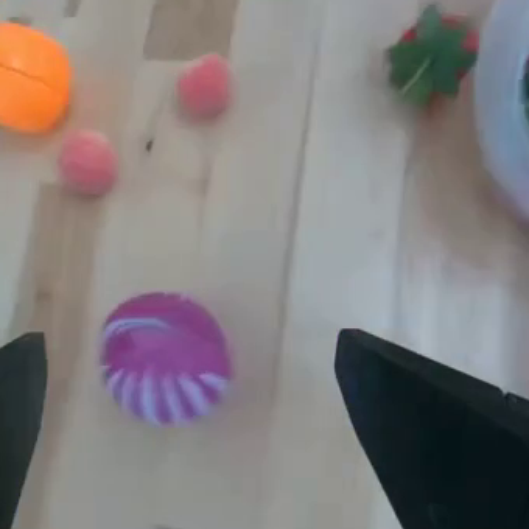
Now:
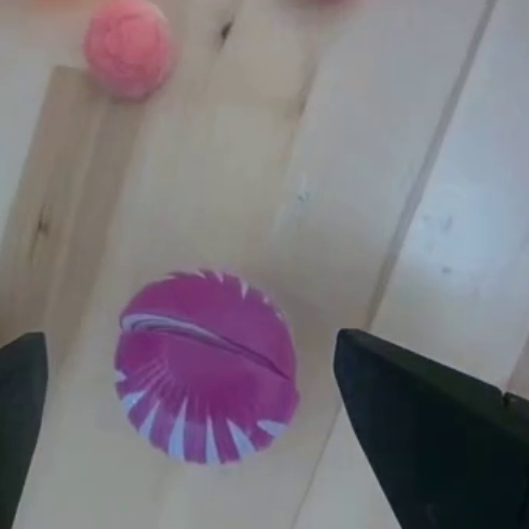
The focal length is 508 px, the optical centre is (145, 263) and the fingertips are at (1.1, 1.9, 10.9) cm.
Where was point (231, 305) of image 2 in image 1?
[174, 305]
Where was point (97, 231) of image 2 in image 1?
[82, 289]
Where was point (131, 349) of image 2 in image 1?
[111, 347]
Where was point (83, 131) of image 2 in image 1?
[62, 223]
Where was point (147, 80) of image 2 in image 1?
[102, 181]
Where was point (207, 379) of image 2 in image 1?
[163, 352]
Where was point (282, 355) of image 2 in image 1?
[214, 334]
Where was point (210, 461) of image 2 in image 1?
[174, 414]
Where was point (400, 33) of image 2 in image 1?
[259, 129]
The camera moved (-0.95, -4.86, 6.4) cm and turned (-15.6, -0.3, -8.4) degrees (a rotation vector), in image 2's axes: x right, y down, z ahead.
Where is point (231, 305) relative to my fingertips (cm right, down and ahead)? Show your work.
In image 1: (174, 305)
Lens distortion: small
Without the rotation = (174, 305) rotated by (15.6, 0.3, 8.4) degrees = (181, 170)
Shift in y = 170 - 305 = -135 px
Pixels from centre = 170 - 263 = -93 px
Depth = (focal length * move down - pixels from centre * move ahead) / shift = (508 * (-4.86) - (-93) * 6.4) / (-135) = (-2468.88 - (-595.2)) / (-135) = -1873.68 / (-135) = 13.9 cm
Right of the camera = (x - centre x) * depth / focal length = (231 - 145) * 13.9 / 508 = 2.4 cm
Down from the camera = (y - centre y) * depth / focal length = (305 - 263) * 13.9 / 508 = 1.1 cm
From the fingertips = (right, down, depth) - fingertips = (2.4, 1.1, 13.9) - (1.1, 1.9, 10.9) = (1.3, -0.8, 3.0) cm
Would the fingertips close on that exact spot? no
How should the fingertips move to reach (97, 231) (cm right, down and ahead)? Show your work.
In image 1: (82, 289)
Lens distortion: small
Without the rotation = (82, 289) rotated by (15.6, 0.3, 8.4) degrees = (90, 140)
Shift in y = 140 - 231 = -91 px
Pixels from centre = 140 - 263 = -123 px
Depth = (focal length * move down - pixels from centre * move ahead) / shift = (508 * (-4.86) - (-123) * 6.4) / (-91) = (-2468.88 - (-787.2)) / (-91) = -1681.68 / (-91) = 18.5 cm
Right of the camera = (x - centre x) * depth / focal length = (97 - 145) * 18.5 / 508 = -1.7 cm
Down from the camera = (y - centre y) * depth / focal length = (231 - 263) * 18.5 / 508 = -1.2 cm
From the fingertips = (right, down, depth) - fingertips = (-1.7, -1.2, 18.5) - (1.1, 1.9, 10.9) = (-2.8, -3.1, 7.6) cm
Would the fingertips close on that exact spot? no
